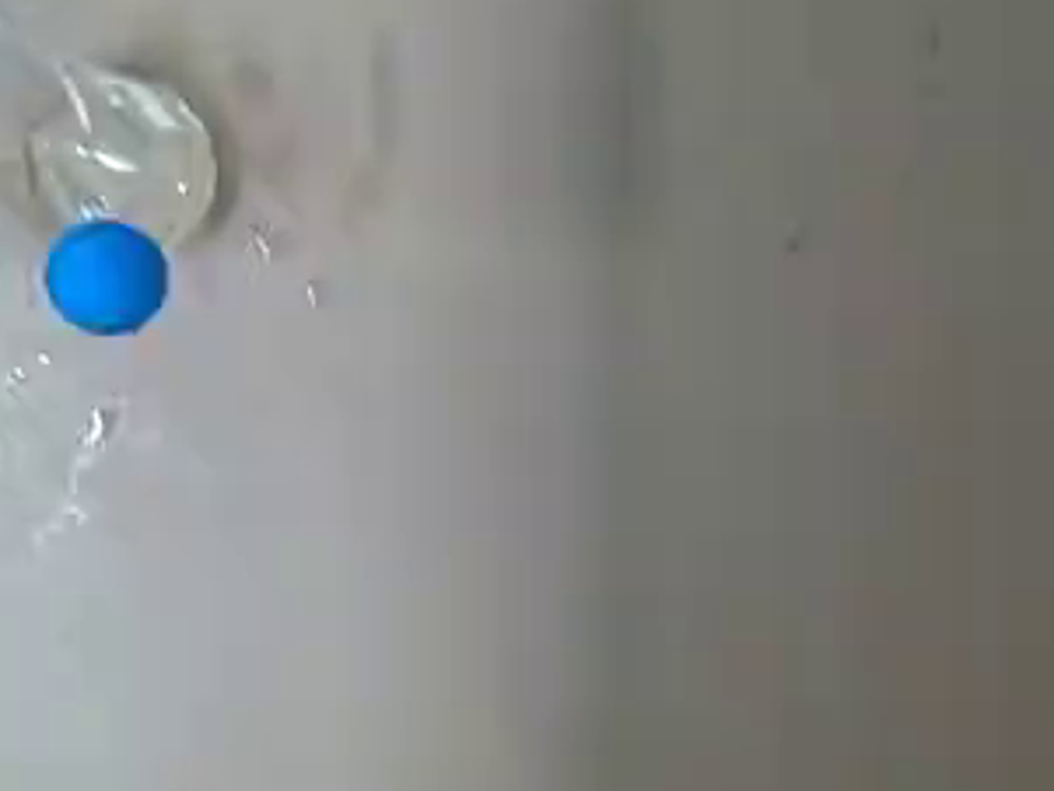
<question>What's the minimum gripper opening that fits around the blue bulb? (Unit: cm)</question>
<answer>3.2</answer>
